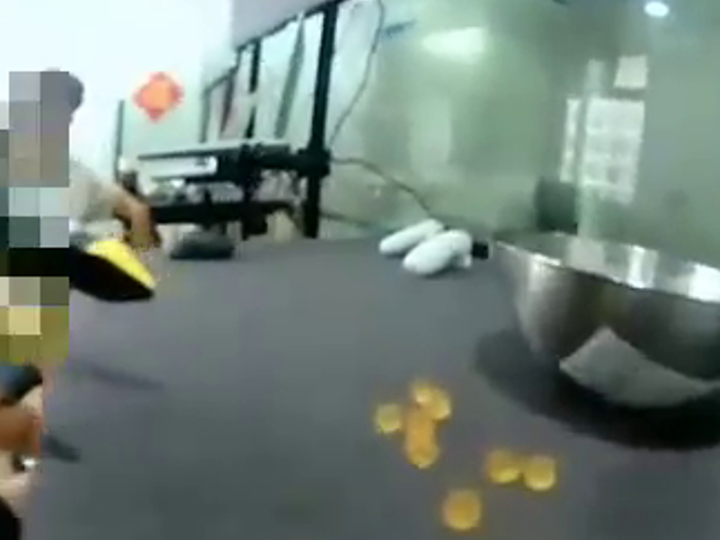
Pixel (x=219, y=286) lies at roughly 0.49 m from the camera.
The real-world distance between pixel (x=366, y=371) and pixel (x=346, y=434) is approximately 0.08 m.
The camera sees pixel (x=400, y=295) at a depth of 0.48 m.
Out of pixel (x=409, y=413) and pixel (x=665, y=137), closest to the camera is pixel (x=409, y=413).
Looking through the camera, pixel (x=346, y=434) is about 0.22 m away.
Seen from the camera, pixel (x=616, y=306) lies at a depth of 0.20 m.
